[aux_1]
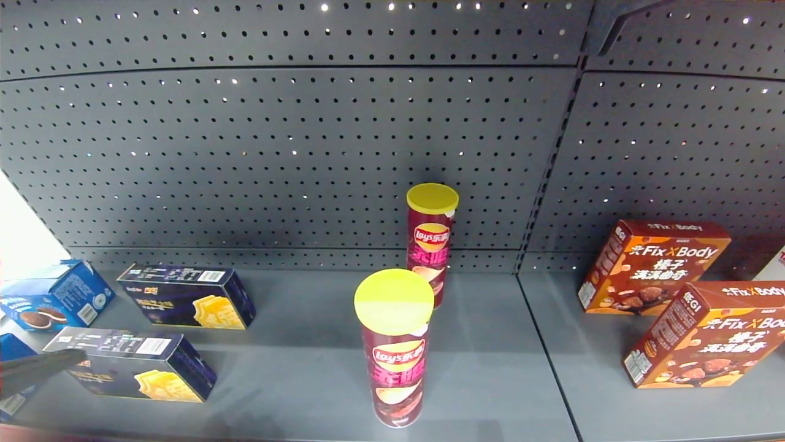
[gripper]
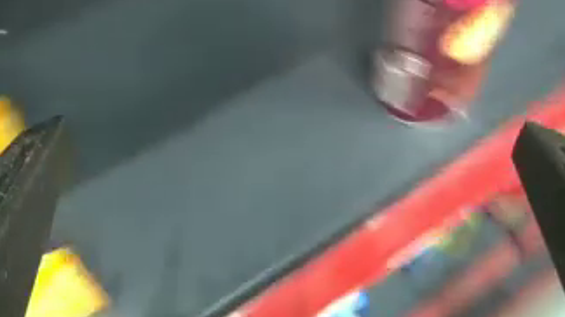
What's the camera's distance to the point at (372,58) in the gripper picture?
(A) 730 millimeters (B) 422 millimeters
B
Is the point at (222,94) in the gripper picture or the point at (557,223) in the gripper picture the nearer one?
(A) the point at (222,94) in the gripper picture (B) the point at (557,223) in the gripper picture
B
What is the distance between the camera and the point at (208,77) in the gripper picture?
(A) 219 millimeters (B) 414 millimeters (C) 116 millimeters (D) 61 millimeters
B
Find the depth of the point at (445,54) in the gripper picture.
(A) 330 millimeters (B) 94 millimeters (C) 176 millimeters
A
